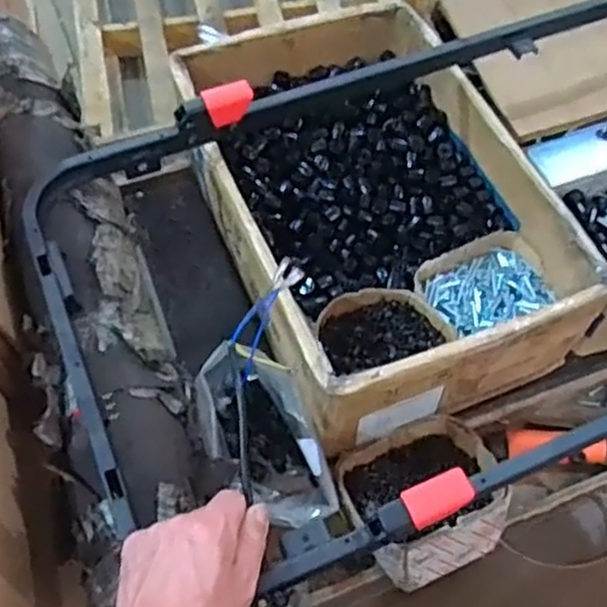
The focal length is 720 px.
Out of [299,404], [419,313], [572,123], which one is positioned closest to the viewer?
[299,404]

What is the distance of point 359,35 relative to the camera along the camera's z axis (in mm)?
1016

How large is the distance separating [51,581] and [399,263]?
540mm

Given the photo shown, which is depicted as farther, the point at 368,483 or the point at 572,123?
the point at 572,123

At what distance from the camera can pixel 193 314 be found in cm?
96.7

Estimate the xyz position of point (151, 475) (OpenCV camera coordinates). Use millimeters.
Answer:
(-136, 154, 646)

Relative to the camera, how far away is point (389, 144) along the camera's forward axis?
0.980 m

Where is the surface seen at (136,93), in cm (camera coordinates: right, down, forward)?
(-49.5, -62.3, 215.0)

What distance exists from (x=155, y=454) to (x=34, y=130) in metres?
0.418

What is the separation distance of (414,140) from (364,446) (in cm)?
42.9

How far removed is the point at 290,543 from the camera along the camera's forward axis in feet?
1.884

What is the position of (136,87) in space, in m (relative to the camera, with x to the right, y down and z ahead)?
(-0.494, -0.639, 2.143)

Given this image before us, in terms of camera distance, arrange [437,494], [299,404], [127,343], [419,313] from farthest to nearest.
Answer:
[419,313] > [299,404] > [127,343] > [437,494]

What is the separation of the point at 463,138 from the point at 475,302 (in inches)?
9.26

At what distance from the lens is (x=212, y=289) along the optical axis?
977 mm

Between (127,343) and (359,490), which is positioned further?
(359,490)

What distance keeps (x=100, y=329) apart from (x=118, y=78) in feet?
5.218

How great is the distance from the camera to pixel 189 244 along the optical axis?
1004 mm

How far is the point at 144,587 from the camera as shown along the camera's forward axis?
1.680 ft

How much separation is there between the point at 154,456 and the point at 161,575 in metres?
0.163

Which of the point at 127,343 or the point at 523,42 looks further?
the point at 523,42

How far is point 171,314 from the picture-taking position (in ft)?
3.152

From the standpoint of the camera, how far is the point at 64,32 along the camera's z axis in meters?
2.192
